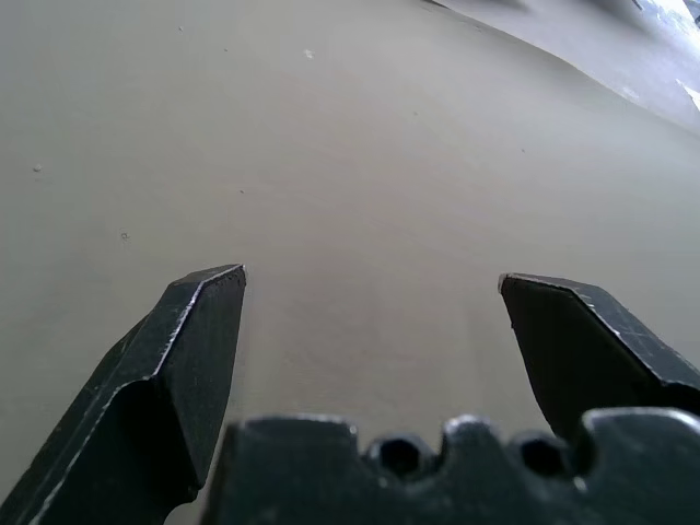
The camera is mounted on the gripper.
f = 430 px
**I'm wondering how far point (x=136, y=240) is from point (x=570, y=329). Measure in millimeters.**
106

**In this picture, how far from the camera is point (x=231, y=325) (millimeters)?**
95

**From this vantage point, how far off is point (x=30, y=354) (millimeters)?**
90

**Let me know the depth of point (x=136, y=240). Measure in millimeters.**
116

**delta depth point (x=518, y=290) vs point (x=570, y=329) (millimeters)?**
20

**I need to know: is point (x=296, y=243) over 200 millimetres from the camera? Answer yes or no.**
No.

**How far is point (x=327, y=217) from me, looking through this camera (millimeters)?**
143

